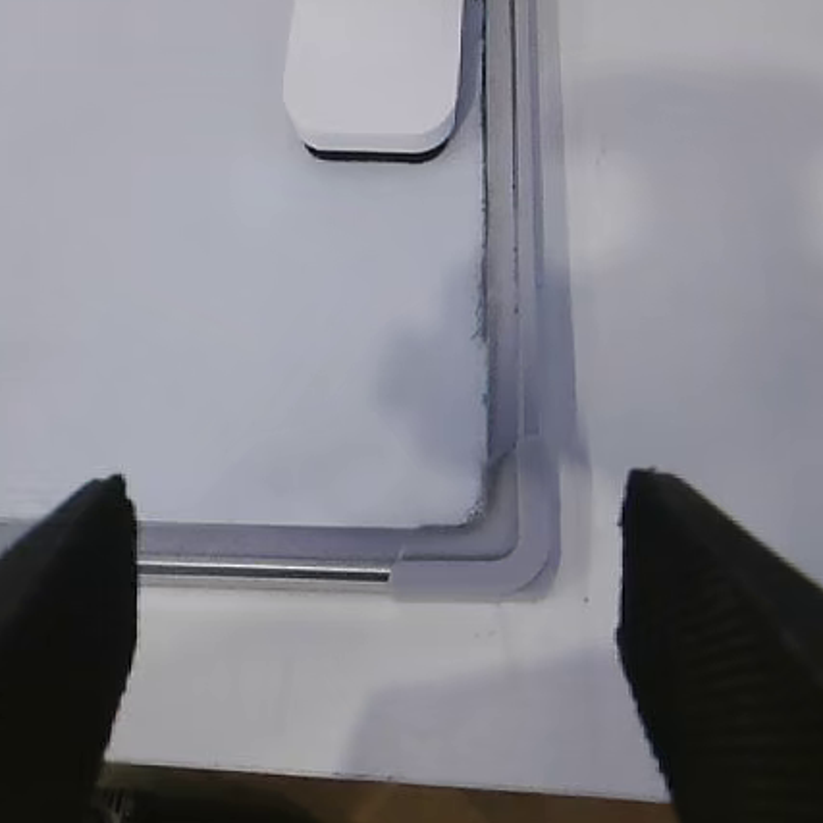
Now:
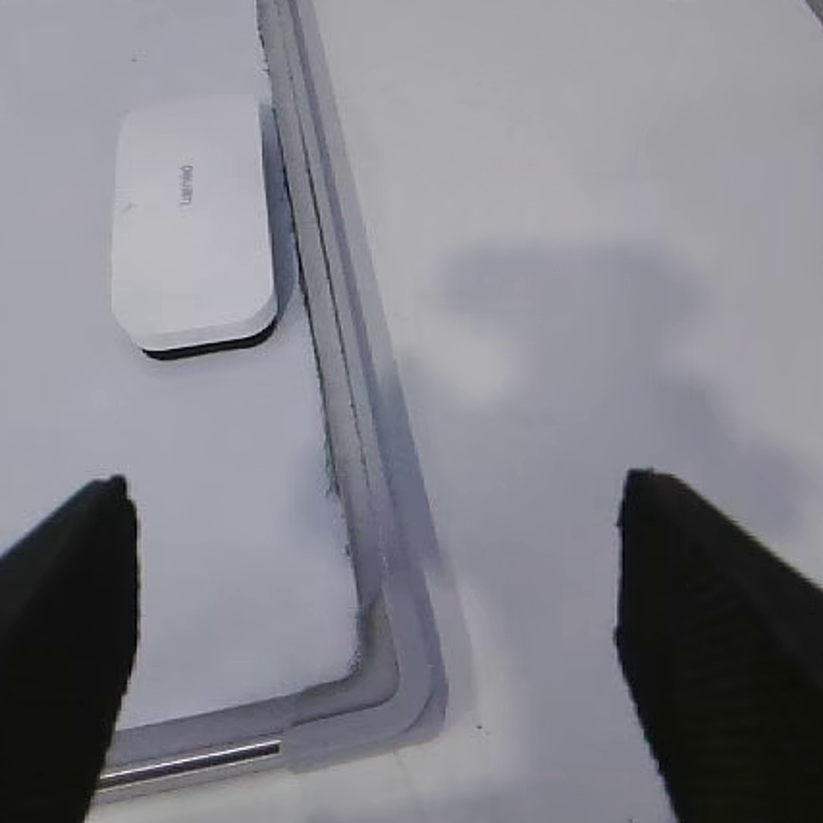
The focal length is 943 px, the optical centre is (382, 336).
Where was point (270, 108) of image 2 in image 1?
out of view
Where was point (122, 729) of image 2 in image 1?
[239, 523]
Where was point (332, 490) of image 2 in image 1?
[479, 334]
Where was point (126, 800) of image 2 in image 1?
[235, 590]
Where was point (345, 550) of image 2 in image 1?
[482, 398]
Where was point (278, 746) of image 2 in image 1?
[386, 575]
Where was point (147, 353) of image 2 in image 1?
[310, 150]
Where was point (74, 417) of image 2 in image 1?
[227, 203]
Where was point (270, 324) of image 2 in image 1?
[442, 143]
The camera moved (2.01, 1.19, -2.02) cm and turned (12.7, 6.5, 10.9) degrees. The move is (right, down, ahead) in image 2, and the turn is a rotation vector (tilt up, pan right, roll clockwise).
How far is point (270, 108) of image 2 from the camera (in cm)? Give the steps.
Match in image 1: out of view, so can't triangulate
Estimated depth ≈ 45.4 cm
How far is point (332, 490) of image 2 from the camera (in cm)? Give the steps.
Match in image 1: (479, 334)
Lens distortion: small
Corrected for the turn = (479, 334) rotated by (-12.7, -6.5, -10.9) degrees = (391, 536)
Disparity in x = 391 - 332 = 59 px
Pixels from centre = 391 - 382 = 9 px
Depth = (focal length * move right - pixels from centre * move ahead) / disparity = (943 * 2.01 - 9 * (-2.02)) / 59 = (1895.43 - (-18.18)) / 59 = 1913.61 / 59 = 32.4 cm
